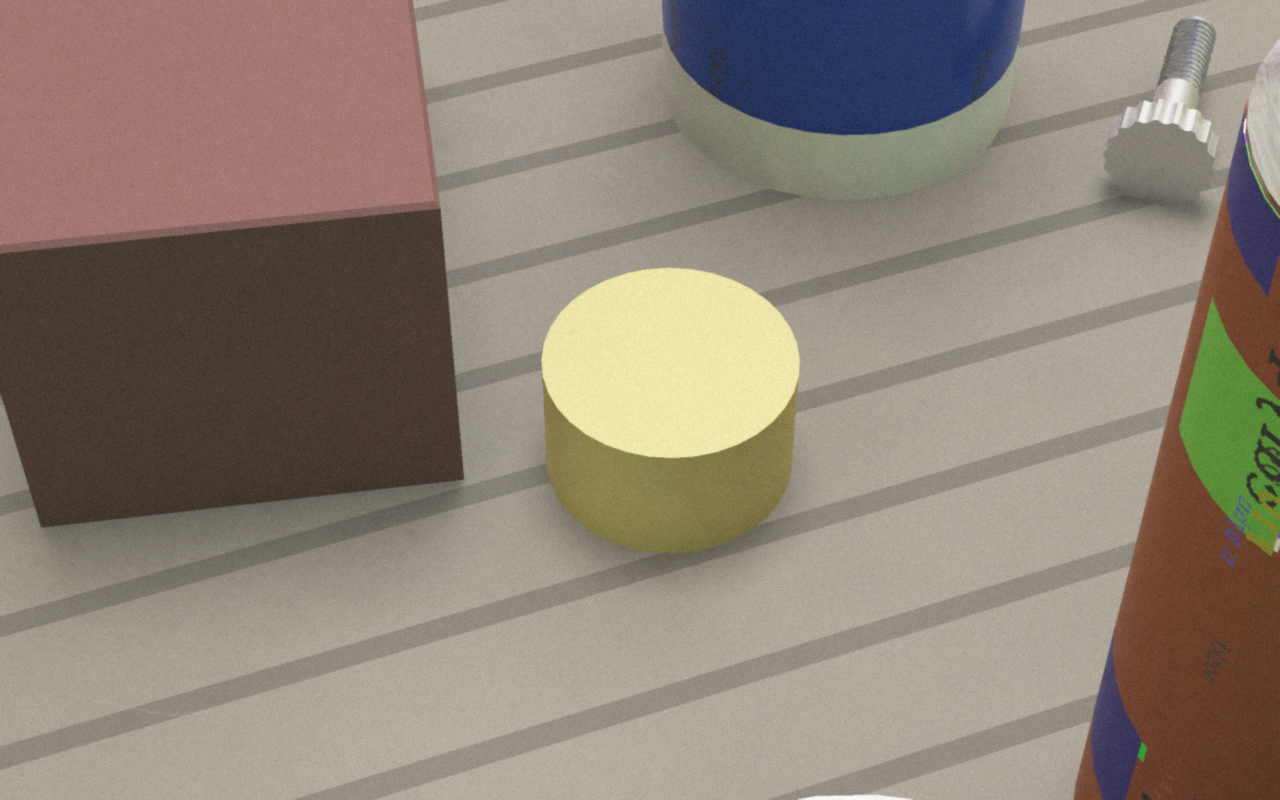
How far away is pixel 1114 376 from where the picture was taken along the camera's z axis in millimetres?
385

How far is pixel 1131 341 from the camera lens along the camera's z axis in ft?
1.28

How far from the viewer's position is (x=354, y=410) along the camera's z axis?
353mm

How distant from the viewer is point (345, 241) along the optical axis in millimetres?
328

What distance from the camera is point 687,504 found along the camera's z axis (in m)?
0.35

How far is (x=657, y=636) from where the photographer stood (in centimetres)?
35.0

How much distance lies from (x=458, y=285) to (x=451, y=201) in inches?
0.81

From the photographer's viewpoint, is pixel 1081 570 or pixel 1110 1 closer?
pixel 1081 570

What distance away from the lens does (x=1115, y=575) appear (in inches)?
14.07

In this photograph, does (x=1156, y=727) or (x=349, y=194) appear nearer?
(x=1156, y=727)

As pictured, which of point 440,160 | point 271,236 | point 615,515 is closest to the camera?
point 271,236

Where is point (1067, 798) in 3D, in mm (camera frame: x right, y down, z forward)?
(60, 56, 331)

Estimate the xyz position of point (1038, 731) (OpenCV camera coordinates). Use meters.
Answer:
(0.057, 0.047, 0.339)

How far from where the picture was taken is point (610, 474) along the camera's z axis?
0.35 metres

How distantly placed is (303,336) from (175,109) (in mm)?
37

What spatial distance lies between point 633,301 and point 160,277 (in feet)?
0.25

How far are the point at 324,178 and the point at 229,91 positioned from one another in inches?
0.94
